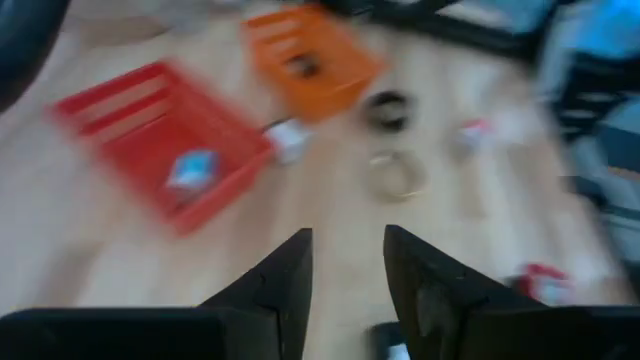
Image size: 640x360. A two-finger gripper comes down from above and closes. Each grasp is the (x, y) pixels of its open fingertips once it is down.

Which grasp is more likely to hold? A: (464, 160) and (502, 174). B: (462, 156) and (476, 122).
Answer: B

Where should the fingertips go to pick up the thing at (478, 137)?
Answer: [[453, 127], [487, 150]]

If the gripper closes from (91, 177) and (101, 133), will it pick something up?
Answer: No

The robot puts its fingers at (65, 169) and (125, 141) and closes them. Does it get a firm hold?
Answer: Yes

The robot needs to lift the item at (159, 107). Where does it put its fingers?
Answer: [[88, 200], [145, 159]]

